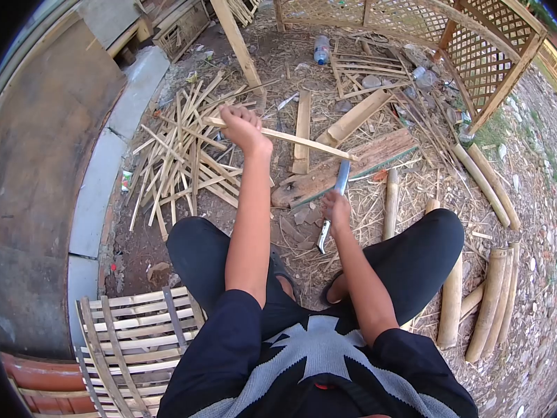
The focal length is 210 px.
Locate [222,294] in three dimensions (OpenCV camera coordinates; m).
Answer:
(-0.097, 0.144, 0.334)

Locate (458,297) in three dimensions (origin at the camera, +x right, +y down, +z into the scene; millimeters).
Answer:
(681, 334, 542)

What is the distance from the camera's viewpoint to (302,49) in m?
1.089

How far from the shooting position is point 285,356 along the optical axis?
283 millimetres

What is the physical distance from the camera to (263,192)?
0.376m

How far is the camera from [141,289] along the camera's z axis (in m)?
0.785

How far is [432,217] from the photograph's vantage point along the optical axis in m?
0.363

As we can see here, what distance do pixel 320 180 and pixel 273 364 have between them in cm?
66.8

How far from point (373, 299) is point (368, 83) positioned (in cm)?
108.7

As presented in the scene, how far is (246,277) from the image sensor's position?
34.9 cm

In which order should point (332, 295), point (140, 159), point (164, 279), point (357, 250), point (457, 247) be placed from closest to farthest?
point (457, 247), point (357, 250), point (332, 295), point (164, 279), point (140, 159)

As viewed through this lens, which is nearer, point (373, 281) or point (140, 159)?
point (373, 281)

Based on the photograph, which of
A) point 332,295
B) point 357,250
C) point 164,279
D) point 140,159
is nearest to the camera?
point 357,250

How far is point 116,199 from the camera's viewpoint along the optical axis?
0.880 meters

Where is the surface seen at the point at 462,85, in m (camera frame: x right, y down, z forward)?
(1.053, -0.742, 0.735)

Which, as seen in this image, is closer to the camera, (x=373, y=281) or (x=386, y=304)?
(x=386, y=304)

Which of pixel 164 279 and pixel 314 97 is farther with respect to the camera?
pixel 314 97

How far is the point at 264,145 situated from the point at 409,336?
0.427 metres

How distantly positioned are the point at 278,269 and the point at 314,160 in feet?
1.528

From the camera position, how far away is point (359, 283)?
16.15 inches

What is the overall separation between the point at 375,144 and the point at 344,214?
47.6cm

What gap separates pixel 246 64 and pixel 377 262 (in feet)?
2.978

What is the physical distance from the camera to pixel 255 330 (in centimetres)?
28.8
